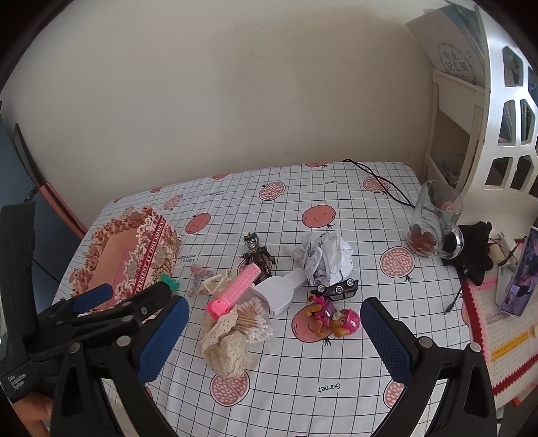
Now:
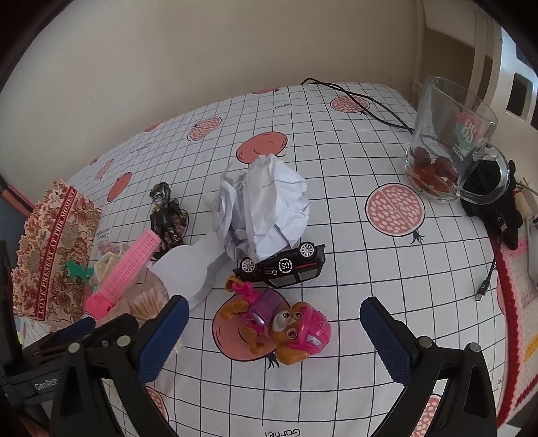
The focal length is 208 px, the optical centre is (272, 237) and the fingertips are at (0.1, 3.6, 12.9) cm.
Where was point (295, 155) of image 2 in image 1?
[340, 225]
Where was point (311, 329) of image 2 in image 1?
[352, 318]
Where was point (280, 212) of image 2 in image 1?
[342, 264]
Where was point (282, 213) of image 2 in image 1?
[343, 264]
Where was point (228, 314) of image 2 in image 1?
[309, 313]
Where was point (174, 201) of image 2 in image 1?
[264, 247]
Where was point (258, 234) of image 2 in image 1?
[332, 273]
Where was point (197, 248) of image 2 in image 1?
[286, 278]
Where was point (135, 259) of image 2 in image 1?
[246, 281]
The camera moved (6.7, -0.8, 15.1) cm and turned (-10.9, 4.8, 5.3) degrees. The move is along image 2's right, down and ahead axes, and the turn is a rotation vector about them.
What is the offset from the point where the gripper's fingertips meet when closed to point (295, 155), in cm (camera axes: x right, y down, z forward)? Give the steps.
Match in image 1: (340, 225)
Lens distortion: too large to triangulate
Depth ≈ 24.0 cm
Right of the camera ≈ 2.8 cm
Down from the camera ≈ -10.1 cm
From the fingertips = (right, down, depth) - fingertips = (2.8, -10.1, 24.0) - (0.1, 3.6, 12.9) = (2.7, -13.7, 11.1) cm
Between the fingers? no
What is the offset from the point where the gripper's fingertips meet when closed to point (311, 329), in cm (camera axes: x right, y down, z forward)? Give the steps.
Match in image 1: (352, 318)
Lens distortion: too large to triangulate
Depth ≈ 11.9 cm
Right of the camera ≈ 2.4 cm
Down from the camera ≈ 5.8 cm
From the fingertips = (right, down, depth) - fingertips = (2.4, 5.8, 11.9) - (0.1, 3.6, 12.9) = (2.3, 2.2, -1.0) cm
Between the fingers? maybe
